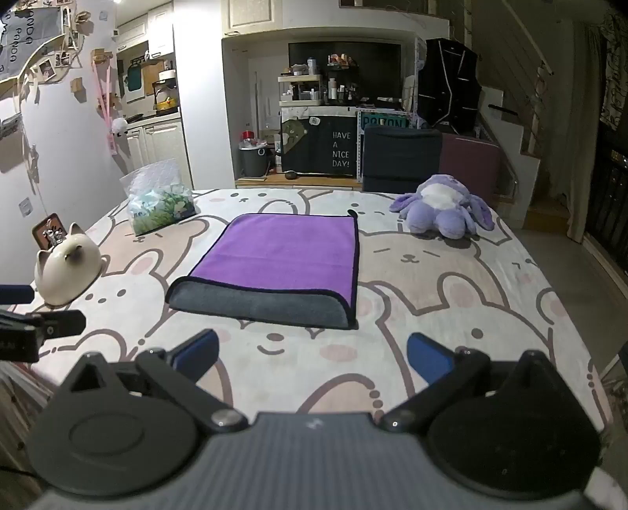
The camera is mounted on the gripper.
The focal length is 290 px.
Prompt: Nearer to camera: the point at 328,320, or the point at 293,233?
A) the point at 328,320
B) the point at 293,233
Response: A

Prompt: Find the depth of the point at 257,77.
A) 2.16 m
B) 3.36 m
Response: A

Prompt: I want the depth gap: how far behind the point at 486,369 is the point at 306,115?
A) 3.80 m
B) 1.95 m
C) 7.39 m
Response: B

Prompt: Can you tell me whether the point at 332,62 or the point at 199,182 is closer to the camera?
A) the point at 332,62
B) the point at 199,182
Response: A

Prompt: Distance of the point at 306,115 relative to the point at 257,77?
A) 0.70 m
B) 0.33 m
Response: A

